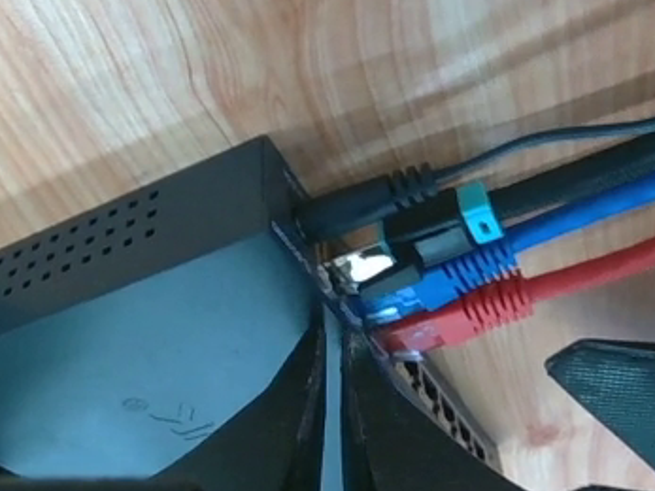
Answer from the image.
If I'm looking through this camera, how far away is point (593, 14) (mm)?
126mm
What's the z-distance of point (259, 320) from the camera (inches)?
5.7in
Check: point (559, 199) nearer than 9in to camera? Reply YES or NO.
YES
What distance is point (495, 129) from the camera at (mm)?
144mm
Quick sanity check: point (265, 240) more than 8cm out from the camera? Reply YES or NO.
YES
